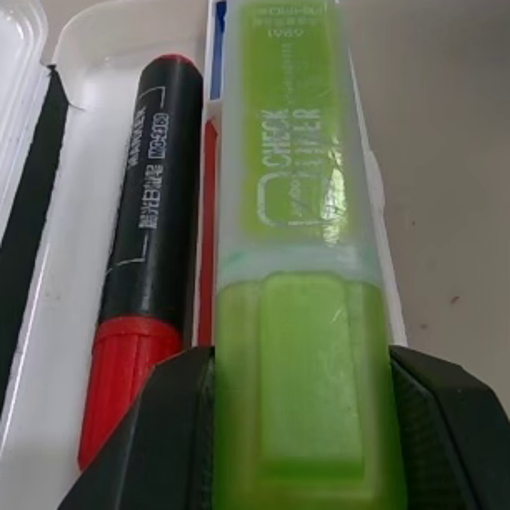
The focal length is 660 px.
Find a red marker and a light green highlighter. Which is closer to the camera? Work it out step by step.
Red marker: pixel (145, 285), depth ~ 12.3 cm
Light green highlighter: pixel (309, 465), depth ~ 8.3 cm
Compare the depths: 8.3 < 12.3
Closer: light green highlighter
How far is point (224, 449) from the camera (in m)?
0.09
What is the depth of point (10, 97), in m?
0.18
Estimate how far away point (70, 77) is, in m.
0.20
